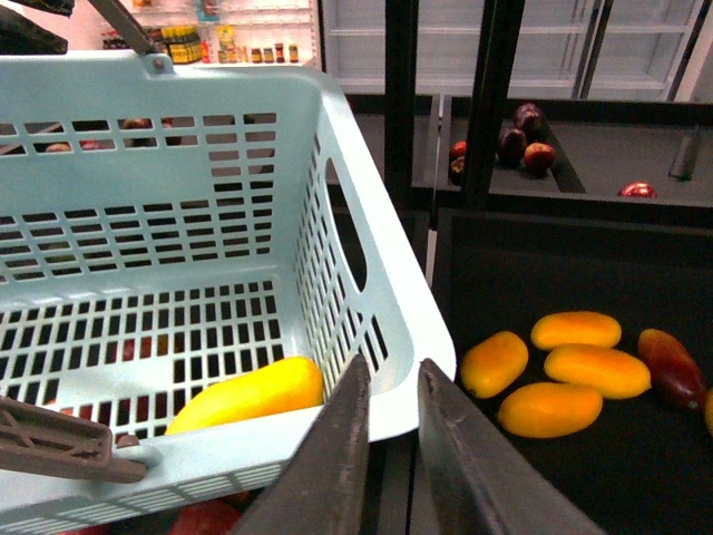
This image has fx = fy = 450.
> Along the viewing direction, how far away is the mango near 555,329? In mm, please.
Approximately 615 millimetres
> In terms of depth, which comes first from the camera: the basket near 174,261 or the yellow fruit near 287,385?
The yellow fruit
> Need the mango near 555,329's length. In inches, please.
Approximately 4.7 inches
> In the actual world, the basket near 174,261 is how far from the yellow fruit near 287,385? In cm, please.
Approximately 18.0 centimetres
